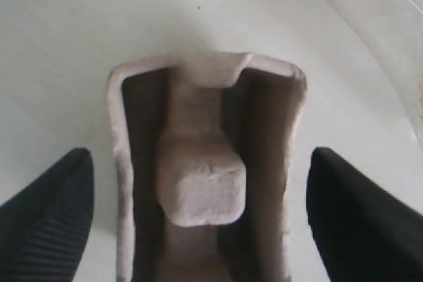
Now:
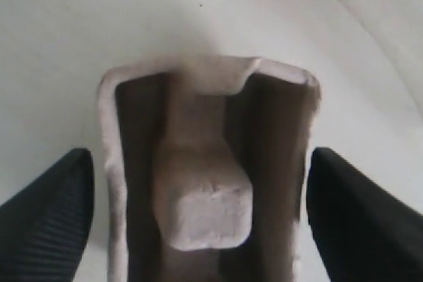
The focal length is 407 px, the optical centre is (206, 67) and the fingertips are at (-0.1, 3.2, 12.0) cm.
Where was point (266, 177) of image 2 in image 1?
[258, 161]
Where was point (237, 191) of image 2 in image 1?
[232, 172]
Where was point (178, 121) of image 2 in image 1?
[178, 112]
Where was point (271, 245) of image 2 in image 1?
[263, 222]
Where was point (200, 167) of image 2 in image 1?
[199, 151]
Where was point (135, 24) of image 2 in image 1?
[137, 26]
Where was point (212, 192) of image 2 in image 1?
[209, 173]
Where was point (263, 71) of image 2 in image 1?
[254, 66]
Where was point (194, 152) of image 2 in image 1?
[193, 139]
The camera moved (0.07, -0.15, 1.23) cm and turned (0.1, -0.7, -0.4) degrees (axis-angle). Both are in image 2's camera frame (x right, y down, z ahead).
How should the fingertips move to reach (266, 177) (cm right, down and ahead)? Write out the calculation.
Same point in image 1: (258, 161)
Lens distortion: small
With the camera's turn undone = (258, 161) rotated by (-0.1, 0.7, 0.4) degrees = (262, 162)
Parallax in y = 162 − 177 = -15 px
Pixels from centre = 162 − 67 = 95 px
Depth = (focal length × move down − pixels from centre × move ahead) / parallax = (407 × (-0.15) − 95 × 1.23) / (-15) = (-61.05 − 116.85) / (-15) = -177.9 / (-15) = 11.9 cm
Right of the camera = (x − centre x) × depth / focal length = (266 − 206) × 11.9 / 407 = 1.8 cm
Down from the camera = (y − centre y) × depth / focal length = (177 − 67) × 11.9 / 407 = 3.2 cm
Offset = (right, down, depth) − fingertips = (1.8, 3.2, 11.9) − (-0.1, 3.2, 12.0) = (1.9, 0.0, -0.1) cm
Between the fingers? yes
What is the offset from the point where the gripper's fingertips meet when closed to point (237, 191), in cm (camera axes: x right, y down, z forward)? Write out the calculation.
Same point in image 1: (232, 172)
Lens distortion: small
With the camera's turn undone = (232, 172) rotated by (-0.1, 0.7, 0.4) degrees = (236, 173)
Parallax in y = 173 − 191 = -18 px
Pixels from centre = 173 − 67 = 106 px
Depth = (focal length × move down − pixels from centre × move ahead) / parallax = (407 × (-0.15) − 106 × 1.23) / (-18) = (-61.05 − 130.38) / (-18) = -191.43 / (-18) = 10.6 cm
Right of the camera = (x − centre x) × depth / focal length = (237 − 206) × 10.6 / 407 = 0.8 cm
Down from the camera = (y − centre y) × depth / focal length = (191 − 67) × 10.6 / 407 = 3.2 cm
Offset = (right, down, depth) − fingertips = (0.8, 3.2, 10.6) − (-0.1, 3.2, 12.0) = (0.9, 0.0, -1.4) cm
Between the fingers? yes
